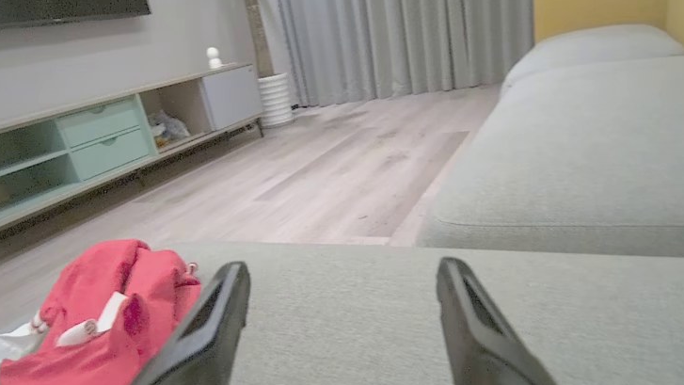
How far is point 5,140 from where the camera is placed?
208.0cm

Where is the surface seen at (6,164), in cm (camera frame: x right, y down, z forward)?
(-148.6, -12.5, 204.5)

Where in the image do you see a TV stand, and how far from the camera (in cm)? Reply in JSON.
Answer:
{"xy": [63, 152], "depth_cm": 202.2}

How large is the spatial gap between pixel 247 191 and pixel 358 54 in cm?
221.4

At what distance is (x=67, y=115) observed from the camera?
202.4 centimetres

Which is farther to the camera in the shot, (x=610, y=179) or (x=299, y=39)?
(x=299, y=39)

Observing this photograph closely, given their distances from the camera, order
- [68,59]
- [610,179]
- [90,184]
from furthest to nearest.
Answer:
[68,59] → [90,184] → [610,179]

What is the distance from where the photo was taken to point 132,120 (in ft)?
7.571

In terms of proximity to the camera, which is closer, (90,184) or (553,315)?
(553,315)

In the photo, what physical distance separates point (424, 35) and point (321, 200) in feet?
7.656

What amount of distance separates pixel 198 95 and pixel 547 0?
2033mm

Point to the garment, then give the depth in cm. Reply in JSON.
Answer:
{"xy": [91, 350], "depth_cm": 30.6}

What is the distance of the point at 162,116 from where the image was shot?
2735mm

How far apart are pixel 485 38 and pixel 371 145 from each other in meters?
1.599

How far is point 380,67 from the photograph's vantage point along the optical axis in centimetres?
387.2

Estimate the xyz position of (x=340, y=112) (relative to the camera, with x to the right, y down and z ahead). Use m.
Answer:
(-0.012, -0.597, 3.593)

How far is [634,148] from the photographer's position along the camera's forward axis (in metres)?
0.620

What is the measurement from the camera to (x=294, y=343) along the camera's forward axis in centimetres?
32.0

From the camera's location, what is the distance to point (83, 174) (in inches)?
82.11
